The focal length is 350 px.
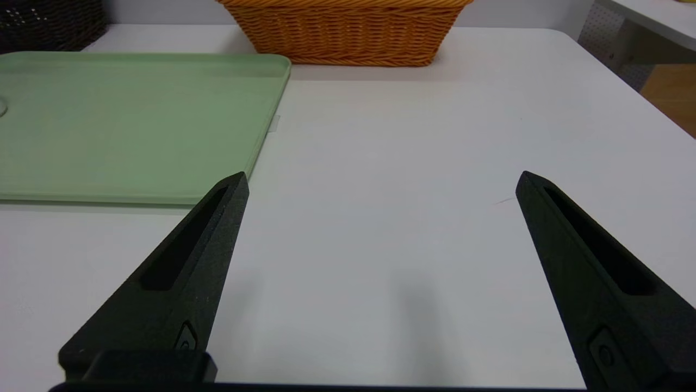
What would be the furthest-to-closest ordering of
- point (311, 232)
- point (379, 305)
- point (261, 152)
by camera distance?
point (261, 152) → point (311, 232) → point (379, 305)

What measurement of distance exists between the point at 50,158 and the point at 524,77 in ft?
1.63

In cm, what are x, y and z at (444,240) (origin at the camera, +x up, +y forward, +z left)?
(-2.8, 23.9, -6.3)

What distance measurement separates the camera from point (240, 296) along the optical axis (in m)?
0.21

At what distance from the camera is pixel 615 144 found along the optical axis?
12.57 inches

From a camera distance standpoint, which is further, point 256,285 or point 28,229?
point 28,229

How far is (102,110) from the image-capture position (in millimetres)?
364

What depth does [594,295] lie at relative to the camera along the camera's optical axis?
0.08 meters

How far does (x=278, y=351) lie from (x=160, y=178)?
0.18 m

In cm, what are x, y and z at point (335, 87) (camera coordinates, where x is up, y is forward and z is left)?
(12.6, 40.2, 1.7)

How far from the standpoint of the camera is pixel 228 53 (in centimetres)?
48.7

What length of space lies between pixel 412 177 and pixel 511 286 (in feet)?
0.37

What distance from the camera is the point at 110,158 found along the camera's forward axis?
305 millimetres

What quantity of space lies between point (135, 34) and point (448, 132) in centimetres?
52.1

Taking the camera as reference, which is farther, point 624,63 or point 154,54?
point 624,63

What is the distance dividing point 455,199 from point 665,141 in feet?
0.74

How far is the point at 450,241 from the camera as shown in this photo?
23.8 cm

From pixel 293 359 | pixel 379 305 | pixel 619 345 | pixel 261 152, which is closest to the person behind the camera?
pixel 619 345

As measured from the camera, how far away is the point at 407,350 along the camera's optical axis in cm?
18.5

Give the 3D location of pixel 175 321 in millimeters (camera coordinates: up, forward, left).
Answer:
(-25, 70, 35)

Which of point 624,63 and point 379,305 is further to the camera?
point 624,63

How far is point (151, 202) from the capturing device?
10.29 inches

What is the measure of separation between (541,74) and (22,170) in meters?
0.54
